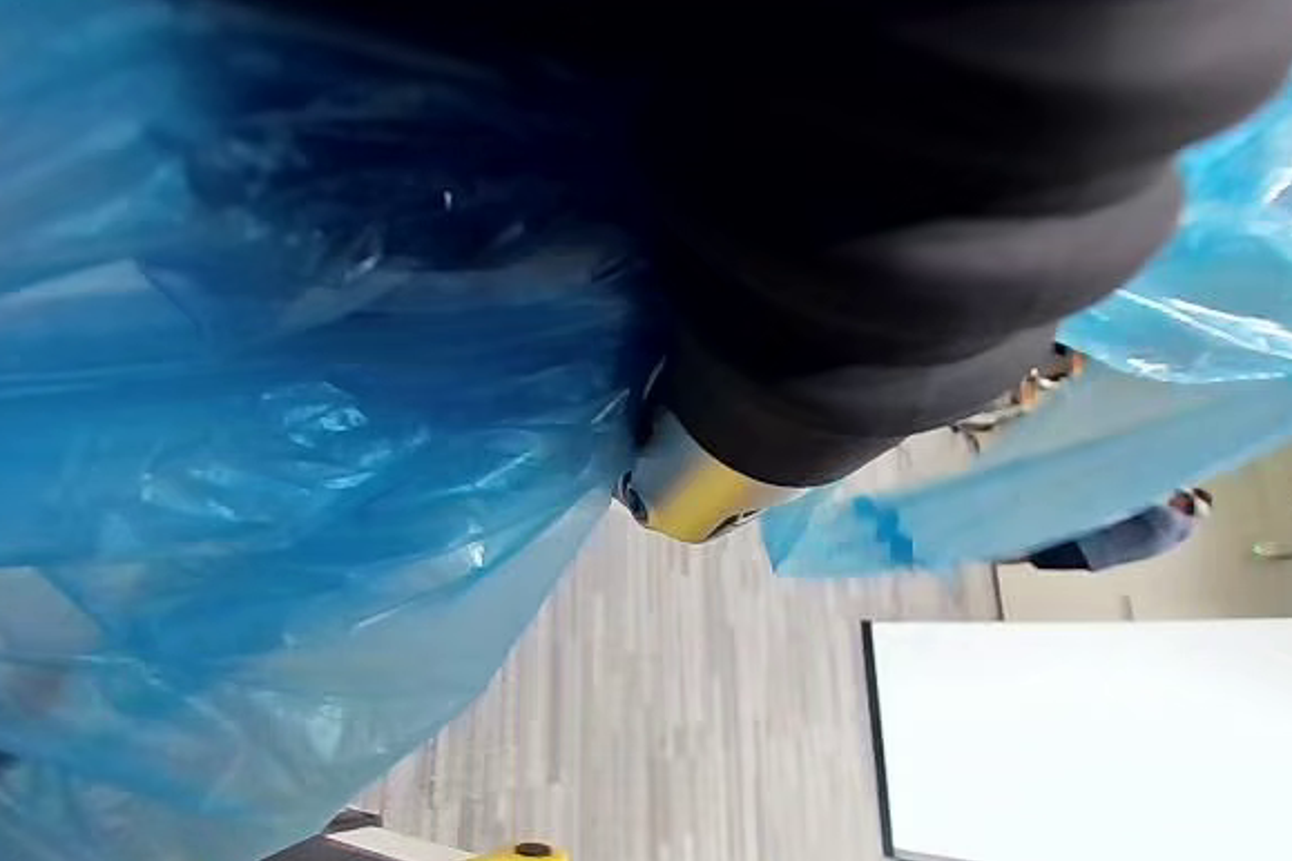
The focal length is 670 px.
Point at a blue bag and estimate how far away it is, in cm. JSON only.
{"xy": [262, 344], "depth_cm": 9.9}
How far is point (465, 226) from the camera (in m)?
0.10
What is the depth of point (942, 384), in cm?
8.4
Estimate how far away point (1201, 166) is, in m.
0.13
